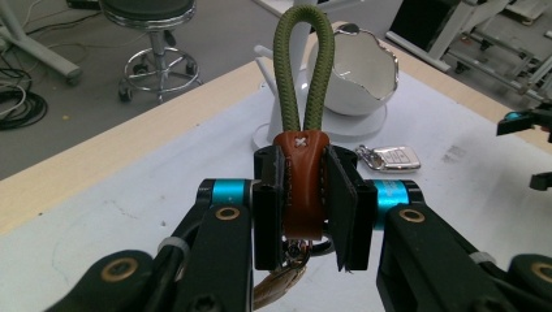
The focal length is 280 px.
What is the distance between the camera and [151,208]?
0.310 metres

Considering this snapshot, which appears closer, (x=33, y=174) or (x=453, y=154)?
(x=33, y=174)

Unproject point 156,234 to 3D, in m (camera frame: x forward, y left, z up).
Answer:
(0.293, 0.124, -0.082)

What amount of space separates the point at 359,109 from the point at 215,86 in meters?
0.246

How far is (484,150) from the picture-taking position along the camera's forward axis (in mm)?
451

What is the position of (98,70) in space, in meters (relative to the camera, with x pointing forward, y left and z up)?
(1.381, 0.876, 0.421)

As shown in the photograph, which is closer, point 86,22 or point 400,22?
point 86,22

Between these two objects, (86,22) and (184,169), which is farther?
(86,22)

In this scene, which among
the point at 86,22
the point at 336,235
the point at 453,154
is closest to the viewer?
the point at 336,235

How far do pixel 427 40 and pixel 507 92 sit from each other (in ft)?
1.920

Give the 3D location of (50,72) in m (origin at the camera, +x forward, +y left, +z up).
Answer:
(1.328, 1.072, 0.399)

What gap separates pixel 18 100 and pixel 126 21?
2.203 feet

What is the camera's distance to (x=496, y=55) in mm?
2061

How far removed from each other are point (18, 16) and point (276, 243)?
85.84 inches

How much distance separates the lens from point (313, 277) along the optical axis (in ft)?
0.945

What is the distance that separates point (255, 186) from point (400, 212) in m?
0.039

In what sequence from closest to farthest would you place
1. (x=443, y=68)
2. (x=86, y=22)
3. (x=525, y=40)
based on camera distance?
(x=86, y=22)
(x=443, y=68)
(x=525, y=40)

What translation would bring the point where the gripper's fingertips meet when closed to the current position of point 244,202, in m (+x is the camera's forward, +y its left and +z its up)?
(-0.030, 0.019, -0.006)

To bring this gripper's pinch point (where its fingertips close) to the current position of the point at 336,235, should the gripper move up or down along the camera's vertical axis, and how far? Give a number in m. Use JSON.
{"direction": "down", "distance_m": 0.018}

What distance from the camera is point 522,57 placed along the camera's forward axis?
1.960 meters

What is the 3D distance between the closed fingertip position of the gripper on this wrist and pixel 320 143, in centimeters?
1.5

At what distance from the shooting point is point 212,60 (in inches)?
62.66

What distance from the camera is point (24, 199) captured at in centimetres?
31.6

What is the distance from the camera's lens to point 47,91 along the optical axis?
125.3 cm

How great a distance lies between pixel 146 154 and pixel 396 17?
201.5 centimetres

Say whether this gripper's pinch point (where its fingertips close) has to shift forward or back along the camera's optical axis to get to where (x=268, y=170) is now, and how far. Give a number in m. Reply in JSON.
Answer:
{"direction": "back", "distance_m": 0.025}

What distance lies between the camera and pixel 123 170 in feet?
1.098
